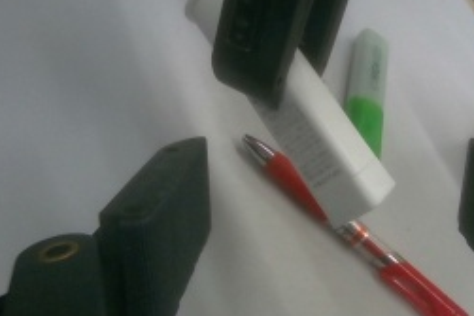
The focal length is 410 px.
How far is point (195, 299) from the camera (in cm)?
14.7
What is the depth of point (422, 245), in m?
0.23
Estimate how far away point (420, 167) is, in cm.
26.5
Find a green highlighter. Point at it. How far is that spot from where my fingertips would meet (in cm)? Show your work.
Where the fingertips would meet: at (330, 160), depth ≈ 11.2 cm
Green highlighter: at (369, 89), depth ≈ 25.7 cm
Forward = object depth - fingertip depth = 25.7 - 11.2 = 14.5 cm
Right of the fingertips ≈ 3.6 cm
Down from the fingertips ≈ -3.5 cm
Straight-line distance = sqrt(forward^2 + right^2 + down^2) = sqrt(14.5^2 + 3.6^2 + (-3.5)^2) = 15.3 cm
